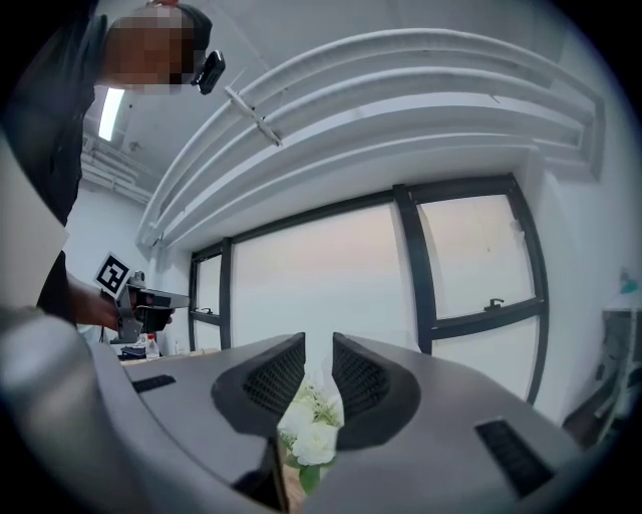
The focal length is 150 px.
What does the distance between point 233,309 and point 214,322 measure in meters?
0.355

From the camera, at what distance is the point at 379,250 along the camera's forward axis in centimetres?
91.1

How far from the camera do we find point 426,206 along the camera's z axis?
0.791m

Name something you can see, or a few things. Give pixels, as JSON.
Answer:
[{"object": "flowers", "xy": [308, 432]}]

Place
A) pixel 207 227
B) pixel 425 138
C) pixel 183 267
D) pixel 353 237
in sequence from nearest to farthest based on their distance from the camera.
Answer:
pixel 425 138 → pixel 353 237 → pixel 207 227 → pixel 183 267

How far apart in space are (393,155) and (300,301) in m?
1.055

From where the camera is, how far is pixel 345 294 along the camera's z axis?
0.943 metres

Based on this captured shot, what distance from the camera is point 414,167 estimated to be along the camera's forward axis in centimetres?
68.0

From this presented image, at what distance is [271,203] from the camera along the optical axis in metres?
0.970

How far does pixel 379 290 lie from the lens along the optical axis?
86.8cm

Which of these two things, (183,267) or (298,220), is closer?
(298,220)

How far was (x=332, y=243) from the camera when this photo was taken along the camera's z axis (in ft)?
3.423

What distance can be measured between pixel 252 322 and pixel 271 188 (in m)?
1.098

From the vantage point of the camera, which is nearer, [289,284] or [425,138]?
[425,138]

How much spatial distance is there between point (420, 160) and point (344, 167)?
1.348 ft

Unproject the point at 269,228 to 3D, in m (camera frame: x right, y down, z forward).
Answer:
(-0.432, -0.263, 1.241)

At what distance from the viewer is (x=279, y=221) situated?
1.208 metres

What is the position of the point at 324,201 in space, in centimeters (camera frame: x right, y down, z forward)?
(3.0, -39.9, 100.5)
